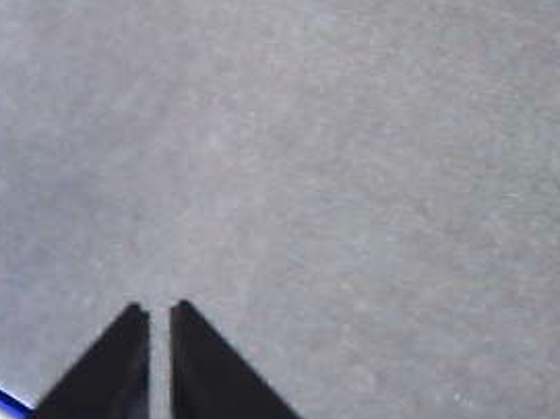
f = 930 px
1. Where along the depth axis is the point at column 257, row 399, counting from the camera?
From the look of it, the point at column 257, row 399 is 9.5 centimeters from the camera.
2. How far is the point at column 162, row 143 from where the picture was taken?
The image puts the point at column 162, row 143 at a depth of 33.9 centimeters.
3. Please determine how far apart the point at column 321, row 320 and the point at column 257, row 399 are.
Taking depth into account, the point at column 321, row 320 and the point at column 257, row 399 are 22.0 centimeters apart.
4. Checking: how far is the point at column 375, row 296 from my camera right now?
The point at column 375, row 296 lies at roughly 31.2 centimeters from the camera.
5. Taking depth into account, what's the distance between the point at column 83, row 195 and the point at column 162, row 143?
The distance from the point at column 83, row 195 to the point at column 162, row 143 is 3.5 centimeters.
6. Say the depth of the point at column 83, row 195.
The camera is separated from the point at column 83, row 195 by 34.0 centimeters.
7. What is the distance between the point at column 447, row 195 and the point at column 375, row 296, measured point to point?
The real-world distance between the point at column 447, row 195 and the point at column 375, row 296 is approximately 4.1 centimeters.
